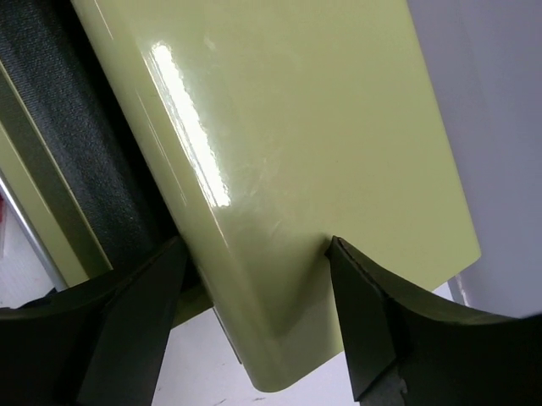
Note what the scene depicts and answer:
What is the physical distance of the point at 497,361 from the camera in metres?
0.047

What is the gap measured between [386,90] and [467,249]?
0.096m

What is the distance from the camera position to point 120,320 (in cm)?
8.6

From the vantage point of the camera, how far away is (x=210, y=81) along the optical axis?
0.129 m

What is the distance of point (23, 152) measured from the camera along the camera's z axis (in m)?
0.172

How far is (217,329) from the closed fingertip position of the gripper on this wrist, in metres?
0.230

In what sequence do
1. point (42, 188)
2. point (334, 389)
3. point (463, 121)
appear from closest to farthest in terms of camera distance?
1. point (42, 188)
2. point (463, 121)
3. point (334, 389)

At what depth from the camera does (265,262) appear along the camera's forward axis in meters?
0.141

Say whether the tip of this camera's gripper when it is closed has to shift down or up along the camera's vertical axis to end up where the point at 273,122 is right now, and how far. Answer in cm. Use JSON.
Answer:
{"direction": "up", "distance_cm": 5.2}

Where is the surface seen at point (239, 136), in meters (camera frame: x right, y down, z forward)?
(-0.013, -0.029, 0.134)

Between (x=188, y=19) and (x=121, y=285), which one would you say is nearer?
(x=121, y=285)

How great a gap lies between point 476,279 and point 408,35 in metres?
0.399

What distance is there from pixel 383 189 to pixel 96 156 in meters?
0.187

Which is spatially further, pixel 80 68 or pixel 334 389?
pixel 334 389

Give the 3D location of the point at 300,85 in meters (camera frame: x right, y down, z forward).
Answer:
(0.012, -0.052, 0.140)

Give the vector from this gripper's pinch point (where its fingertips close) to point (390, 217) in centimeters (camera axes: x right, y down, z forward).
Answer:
(6.4, -1.2, 0.9)

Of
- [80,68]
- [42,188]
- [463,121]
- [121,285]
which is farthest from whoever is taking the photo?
[463,121]

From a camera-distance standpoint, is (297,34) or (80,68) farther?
(80,68)

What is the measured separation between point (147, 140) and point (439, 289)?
43.9cm

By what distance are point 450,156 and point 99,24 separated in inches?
6.56

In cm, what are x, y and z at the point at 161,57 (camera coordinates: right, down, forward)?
(-4.1, -5.6, 12.3)

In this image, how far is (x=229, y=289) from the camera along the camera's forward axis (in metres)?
0.139

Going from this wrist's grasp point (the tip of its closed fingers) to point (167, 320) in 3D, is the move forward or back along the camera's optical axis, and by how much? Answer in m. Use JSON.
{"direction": "back", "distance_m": 0.024}

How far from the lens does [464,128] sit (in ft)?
1.196

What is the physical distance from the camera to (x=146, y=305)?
104mm

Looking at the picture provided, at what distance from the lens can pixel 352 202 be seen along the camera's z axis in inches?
5.97

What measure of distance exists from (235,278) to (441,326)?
0.309 feet
